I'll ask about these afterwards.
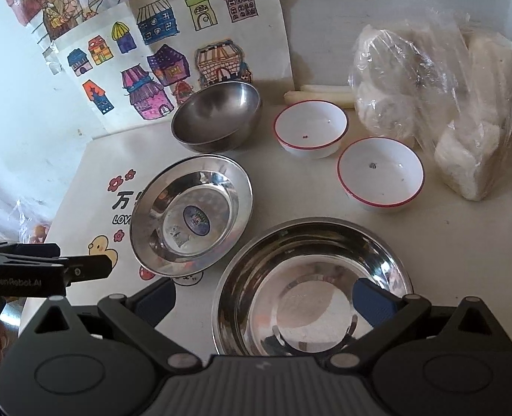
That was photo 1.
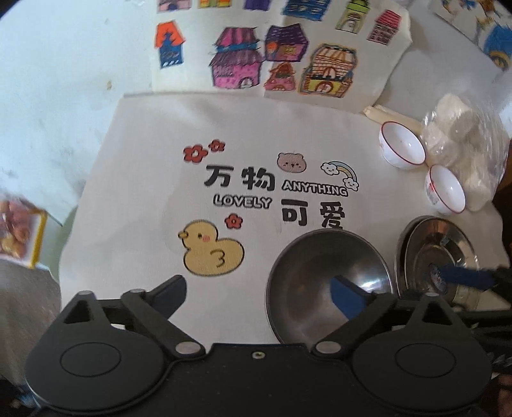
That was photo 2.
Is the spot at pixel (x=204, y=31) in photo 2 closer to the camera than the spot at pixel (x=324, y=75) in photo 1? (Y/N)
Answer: Y
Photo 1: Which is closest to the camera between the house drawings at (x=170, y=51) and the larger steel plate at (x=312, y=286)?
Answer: the larger steel plate
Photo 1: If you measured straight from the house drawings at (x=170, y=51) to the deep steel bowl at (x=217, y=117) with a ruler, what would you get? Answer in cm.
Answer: 12.5cm
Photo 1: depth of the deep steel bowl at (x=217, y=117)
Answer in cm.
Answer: 37.4cm
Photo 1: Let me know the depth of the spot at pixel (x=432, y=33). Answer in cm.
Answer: 18.1cm
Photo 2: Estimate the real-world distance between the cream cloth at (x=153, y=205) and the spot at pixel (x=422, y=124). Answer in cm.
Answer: 44.2cm
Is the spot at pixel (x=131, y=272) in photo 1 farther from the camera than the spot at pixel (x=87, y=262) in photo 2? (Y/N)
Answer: Y
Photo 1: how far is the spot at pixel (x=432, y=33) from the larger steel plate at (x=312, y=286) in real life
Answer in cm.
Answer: 26.6cm
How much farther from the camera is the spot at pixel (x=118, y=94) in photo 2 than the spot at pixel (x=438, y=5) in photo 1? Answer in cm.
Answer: 10.7cm
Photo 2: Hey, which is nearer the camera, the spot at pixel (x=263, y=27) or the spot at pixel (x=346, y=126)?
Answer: the spot at pixel (x=263, y=27)
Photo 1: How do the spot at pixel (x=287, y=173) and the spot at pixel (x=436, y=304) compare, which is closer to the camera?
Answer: the spot at pixel (x=436, y=304)
